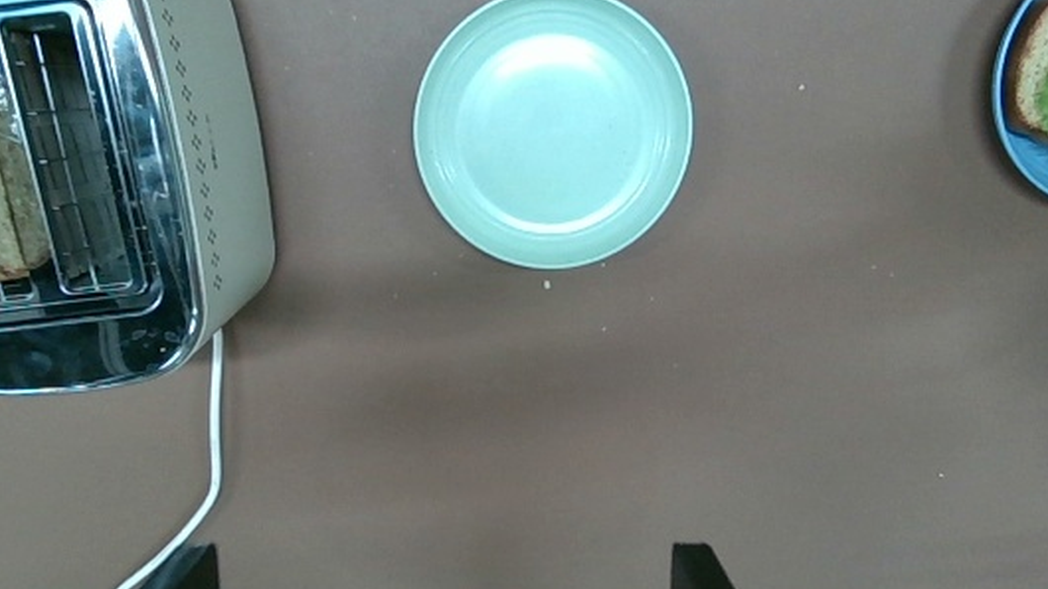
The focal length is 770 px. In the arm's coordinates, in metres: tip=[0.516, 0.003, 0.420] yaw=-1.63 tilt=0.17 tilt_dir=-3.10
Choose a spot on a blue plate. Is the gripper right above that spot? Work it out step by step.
Blue plate: pixel (554, 107)
Going straight down, the gripper lands at: (472, 212)
Error right in the image ≈ 0.062 m
Error up in the image ≈ 0.074 m
Image right, in the arm's axes = (cos(yaw), sin(yaw)) = (cos(-1.63), sin(-1.63)) = (-0.059, -0.998)
Image up, in the arm's axes = (-sin(yaw), cos(yaw)) = (0.998, -0.059)
Move = error right × image right + error up × image up = 0.062 × (-0.059, -0.998) + 0.074 × (0.998, -0.059) = (0.070, -0.066) m
New position = tip + move = (0.516, 0.003) + (0.070, -0.066) = (0.586, -0.063) m
Distance to move = √(0.070² + (-0.066)²) = 0.096 m
Lined up (within 0.02 m)? 0.096 ≥ 0.02, so no
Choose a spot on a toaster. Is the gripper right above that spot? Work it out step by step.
Toaster: pixel (101, 38)
Going straight down, the gripper lands at: (472, 212)
Error right in the image ≈ -0.174 m
Error up in the image ≈ 0.121 m
Image right, in the arm's axes = (cos(yaw), sin(yaw)) = (cos(-1.63), sin(-1.63)) = (-0.059, -0.998)
Image up, in the arm's axes = (-sin(yaw), cos(yaw)) = (0.998, -0.059)
Move = error right × image right + error up × image up = -0.174 × (-0.059, -0.998) + 0.121 × (0.998, -0.059) = (0.131, 0.167) m
New position = tip + move = (0.516, 0.003) + (0.131, 0.167) = (0.647, 0.170) m
Distance to move = √(0.131² + 0.167²) = 0.212 m
Lined up (within 0.02 m)? 0.212 ≥ 0.02, so no
